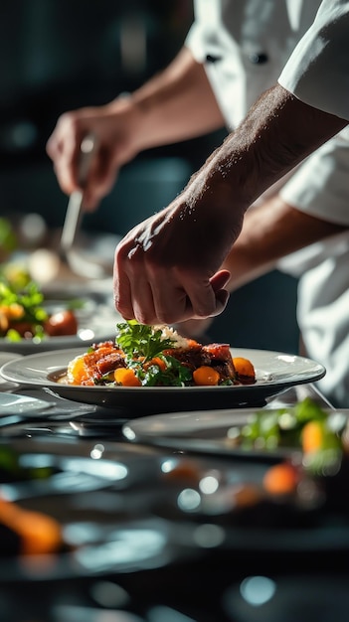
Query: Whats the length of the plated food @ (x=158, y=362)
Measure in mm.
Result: About 150 mm
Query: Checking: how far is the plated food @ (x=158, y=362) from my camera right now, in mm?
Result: About 1247 mm
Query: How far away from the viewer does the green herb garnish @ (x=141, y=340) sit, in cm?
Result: About 126.1 cm
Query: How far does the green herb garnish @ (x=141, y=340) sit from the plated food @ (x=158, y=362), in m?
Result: About 0.027 m
